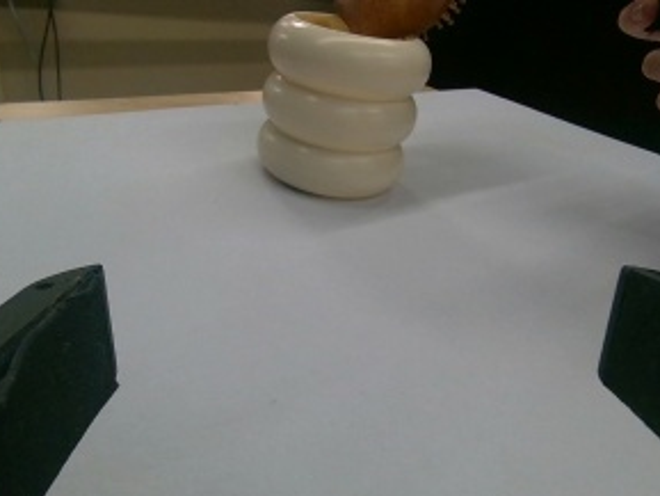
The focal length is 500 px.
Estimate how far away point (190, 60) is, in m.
1.501
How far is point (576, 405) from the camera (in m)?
0.203
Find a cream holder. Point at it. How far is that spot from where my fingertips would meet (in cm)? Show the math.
Where the fingertips would meet: pixel (348, 283), depth ≈ 11.2 cm
Cream holder: pixel (345, 78), depth ≈ 28.4 cm
Ahead = object depth - fingertip depth = 28.4 - 11.2 = 17.2 cm
Right of the fingertips ≈ 1.4 cm
Down from the fingertips ≈ -11.4 cm
Distance = √(ahead² + right² + down²) = √(17.2² + 1.4² + (-11.4)²) = 20.7 cm
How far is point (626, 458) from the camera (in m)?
0.183
